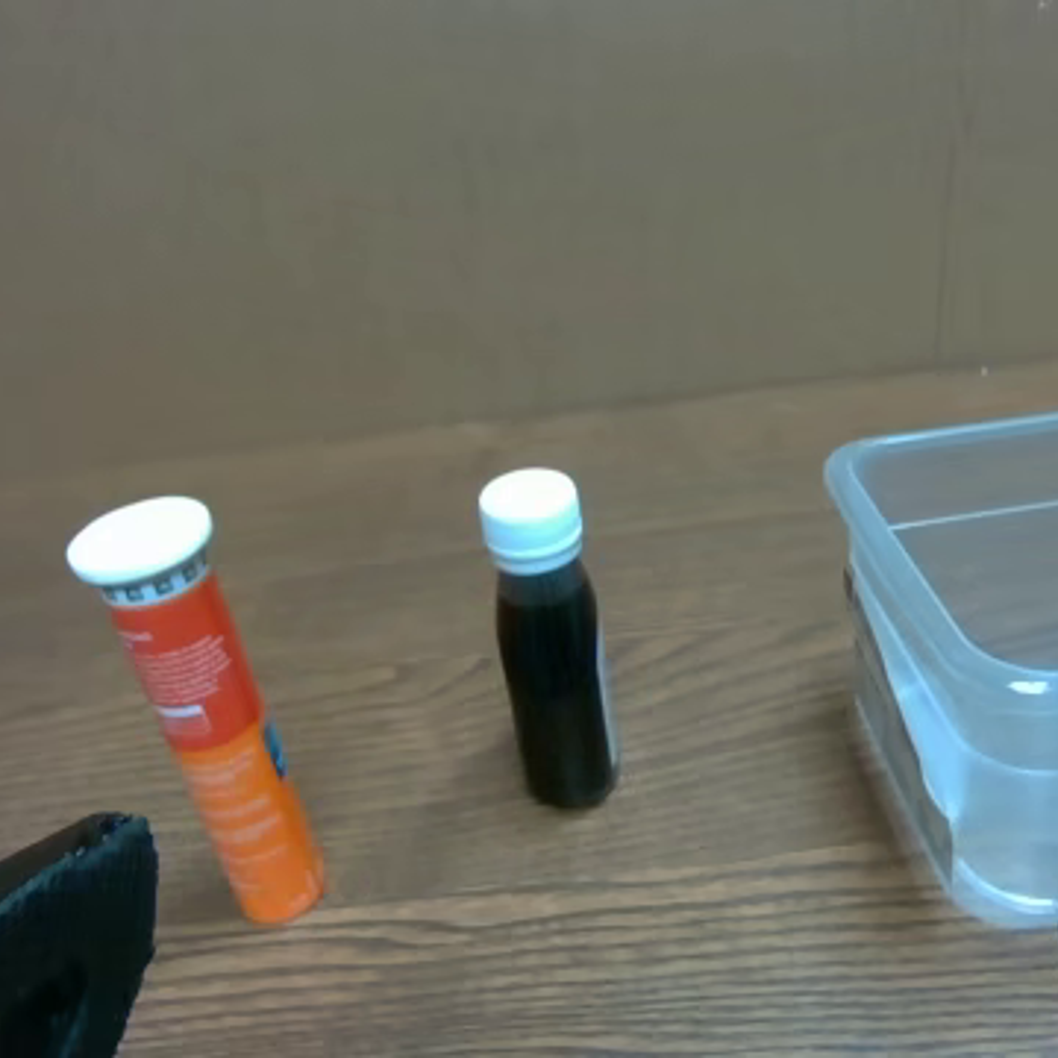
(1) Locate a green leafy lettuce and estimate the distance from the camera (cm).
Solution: I don't see a green leafy lettuce.
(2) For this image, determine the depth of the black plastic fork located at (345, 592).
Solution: No black plastic fork in view, so I can't say.
